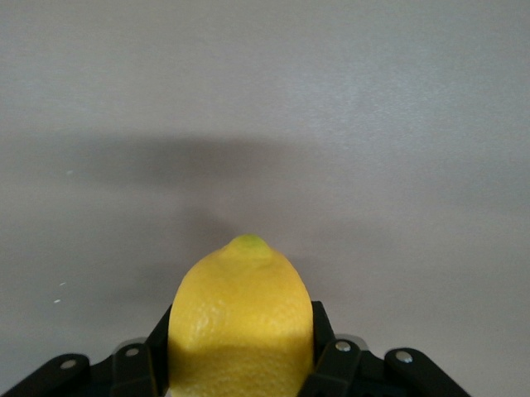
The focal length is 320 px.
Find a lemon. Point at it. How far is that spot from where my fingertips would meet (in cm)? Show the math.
Where the fingertips would meet: at (246, 316), depth ≈ 16.4 cm
Lemon: at (240, 334), depth ≈ 11.3 cm
Ahead = object depth - fingertip depth = 11.3 - 16.4 = -5.1 cm
Right of the fingertips ≈ 0.1 cm
Down from the fingertips ≈ -1.2 cm
Straight-line distance = √(ahead² + right² + down²) = √((-5.1)² + 0.1² + (-1.2)²) = 5.2 cm
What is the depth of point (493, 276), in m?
0.211
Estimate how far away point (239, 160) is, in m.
0.202
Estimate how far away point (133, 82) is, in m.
0.194
